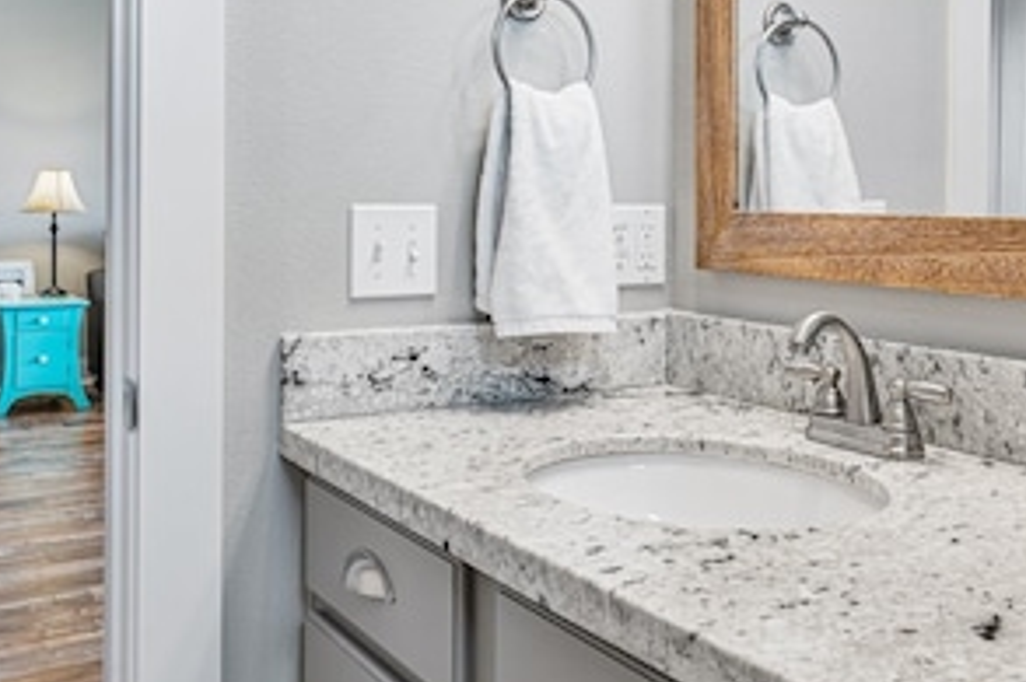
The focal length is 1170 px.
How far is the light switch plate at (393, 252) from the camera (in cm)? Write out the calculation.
Endpoints: (393, 203), (393, 300)
True size ≈ 12.1 cm
Size in the image = 300 - 203 = 97 px
Depth = focal length × true size / size in the image = 1170 × 12.1 / 97 = 145.9 cm
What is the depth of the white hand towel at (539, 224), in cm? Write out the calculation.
Endpoints: (544, 88), (544, 337)
True size ≈ 32.0 cm
Size in the image = 337 - 88 = 249 px
Depth = focal length × true size / size in the image = 1170 × 32.0 / 249 = 150.4 cm
